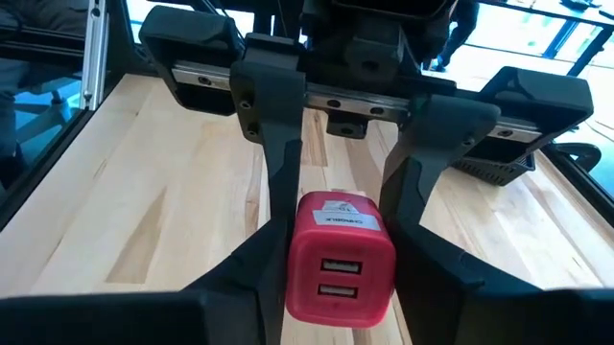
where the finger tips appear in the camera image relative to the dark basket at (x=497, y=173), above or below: Below
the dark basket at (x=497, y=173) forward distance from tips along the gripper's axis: 13 in
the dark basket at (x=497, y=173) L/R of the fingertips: Right
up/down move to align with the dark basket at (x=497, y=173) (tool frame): 4 in down
